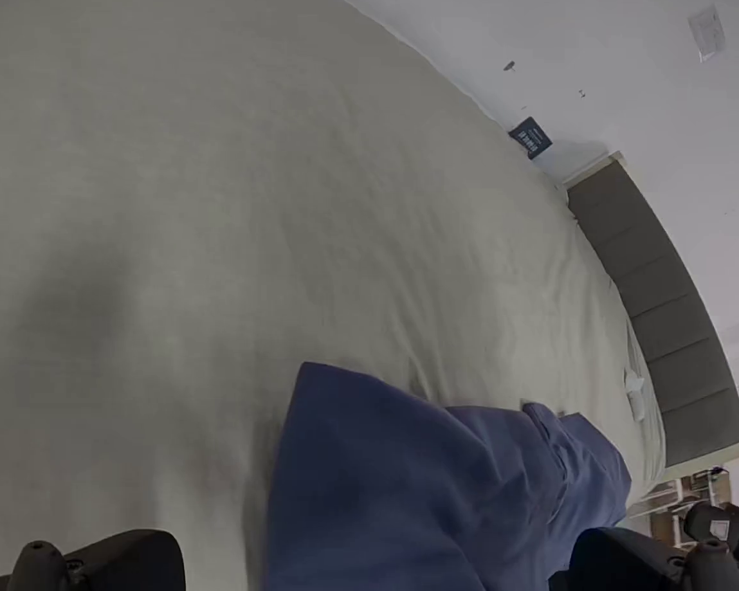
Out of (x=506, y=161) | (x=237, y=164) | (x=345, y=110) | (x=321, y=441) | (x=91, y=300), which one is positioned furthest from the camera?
(x=506, y=161)

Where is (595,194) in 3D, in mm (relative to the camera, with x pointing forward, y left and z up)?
(1242, -872, 430)

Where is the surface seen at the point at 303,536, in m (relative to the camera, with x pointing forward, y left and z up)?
(0.132, 0.029, -0.102)

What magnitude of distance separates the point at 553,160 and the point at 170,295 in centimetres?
157.6

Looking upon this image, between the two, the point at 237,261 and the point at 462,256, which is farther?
the point at 462,256

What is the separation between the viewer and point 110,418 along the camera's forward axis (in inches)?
4.39

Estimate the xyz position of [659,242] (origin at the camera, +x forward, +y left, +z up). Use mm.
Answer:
(1000, -983, 226)

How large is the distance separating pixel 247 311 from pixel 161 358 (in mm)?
50

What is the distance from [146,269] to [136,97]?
0.129m

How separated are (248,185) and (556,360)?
17.47 inches

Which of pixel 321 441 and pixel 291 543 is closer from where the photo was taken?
pixel 291 543

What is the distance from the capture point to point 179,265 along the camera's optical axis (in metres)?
0.160

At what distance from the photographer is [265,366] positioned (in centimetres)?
16.7

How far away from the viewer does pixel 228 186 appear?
0.203m

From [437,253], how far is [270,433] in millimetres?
238

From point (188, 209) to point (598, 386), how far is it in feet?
2.290

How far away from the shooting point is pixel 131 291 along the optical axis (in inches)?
5.47

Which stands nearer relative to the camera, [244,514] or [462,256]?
[244,514]

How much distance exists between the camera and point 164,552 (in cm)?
6.1

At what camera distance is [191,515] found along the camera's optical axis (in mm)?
113

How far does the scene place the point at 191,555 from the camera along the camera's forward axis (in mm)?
104

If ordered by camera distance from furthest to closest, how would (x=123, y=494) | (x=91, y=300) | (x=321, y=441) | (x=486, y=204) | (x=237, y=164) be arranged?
(x=486, y=204), (x=237, y=164), (x=321, y=441), (x=91, y=300), (x=123, y=494)

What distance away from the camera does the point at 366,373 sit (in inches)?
8.17
